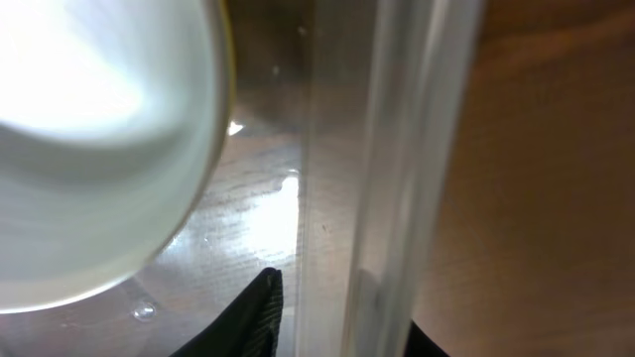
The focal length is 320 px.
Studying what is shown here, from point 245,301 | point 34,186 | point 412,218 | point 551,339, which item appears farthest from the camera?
point 551,339

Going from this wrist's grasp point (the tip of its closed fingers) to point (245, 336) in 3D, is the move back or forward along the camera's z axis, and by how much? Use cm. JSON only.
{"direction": "back", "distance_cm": 2.8}

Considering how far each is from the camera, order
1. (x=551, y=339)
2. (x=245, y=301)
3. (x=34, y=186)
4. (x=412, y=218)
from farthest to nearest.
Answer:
1. (x=551, y=339)
2. (x=412, y=218)
3. (x=34, y=186)
4. (x=245, y=301)

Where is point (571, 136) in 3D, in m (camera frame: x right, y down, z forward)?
(0.115, -0.018, 0.143)

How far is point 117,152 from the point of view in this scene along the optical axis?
13.2cm

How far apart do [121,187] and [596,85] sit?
203mm

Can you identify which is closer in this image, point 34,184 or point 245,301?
point 245,301

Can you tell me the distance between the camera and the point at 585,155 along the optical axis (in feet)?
0.482

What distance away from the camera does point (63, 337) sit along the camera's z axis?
0.551ft

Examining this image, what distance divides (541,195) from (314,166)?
4.37 inches

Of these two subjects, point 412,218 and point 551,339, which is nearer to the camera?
point 412,218

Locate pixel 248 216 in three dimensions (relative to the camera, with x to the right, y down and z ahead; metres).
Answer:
(-0.030, 0.018, 0.148)

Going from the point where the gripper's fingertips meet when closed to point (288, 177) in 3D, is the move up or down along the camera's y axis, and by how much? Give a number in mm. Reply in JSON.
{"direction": "up", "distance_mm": 35}

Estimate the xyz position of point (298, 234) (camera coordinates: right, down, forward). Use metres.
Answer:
(-0.008, 0.027, 0.153)

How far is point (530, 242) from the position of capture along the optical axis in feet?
0.539

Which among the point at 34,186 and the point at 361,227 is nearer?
the point at 34,186

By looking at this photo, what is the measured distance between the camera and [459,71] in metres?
0.147

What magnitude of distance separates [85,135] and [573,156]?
213 millimetres

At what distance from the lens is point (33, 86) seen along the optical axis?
0.121 m

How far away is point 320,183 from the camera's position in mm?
149

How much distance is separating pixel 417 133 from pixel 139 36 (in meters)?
0.125

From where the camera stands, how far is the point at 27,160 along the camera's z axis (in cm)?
12.8

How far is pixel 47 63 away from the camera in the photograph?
4.64 inches

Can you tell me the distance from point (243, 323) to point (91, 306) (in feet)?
0.460

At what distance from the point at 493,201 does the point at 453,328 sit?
0.082 meters

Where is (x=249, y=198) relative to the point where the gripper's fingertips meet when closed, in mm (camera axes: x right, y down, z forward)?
(-29, -25, 50)

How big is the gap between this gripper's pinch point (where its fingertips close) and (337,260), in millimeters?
78
